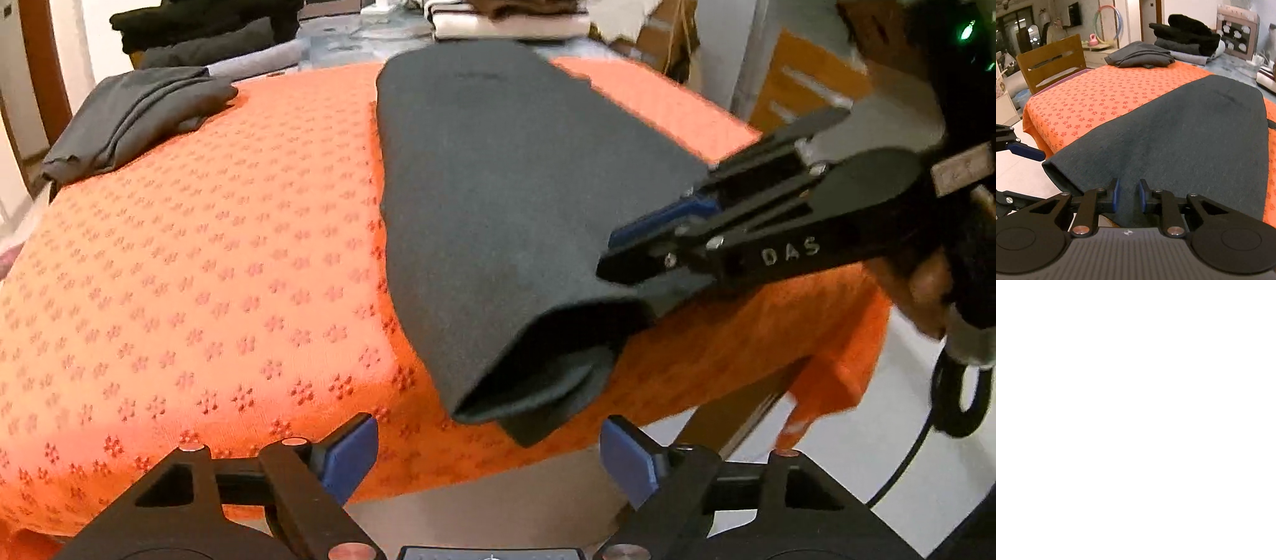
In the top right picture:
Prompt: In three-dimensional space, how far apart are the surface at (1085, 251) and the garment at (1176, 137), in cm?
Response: About 19.1 cm.

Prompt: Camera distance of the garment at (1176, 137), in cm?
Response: Roughly 21.6 cm from the viewpoint.

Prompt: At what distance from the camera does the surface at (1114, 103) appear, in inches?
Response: Depth: 13.5 in.

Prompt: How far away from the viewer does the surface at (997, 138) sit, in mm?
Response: It's 156 mm away.

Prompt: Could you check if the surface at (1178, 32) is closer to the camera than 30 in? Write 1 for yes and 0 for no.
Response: 1

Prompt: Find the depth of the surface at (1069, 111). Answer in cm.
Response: Depth: 33.1 cm.

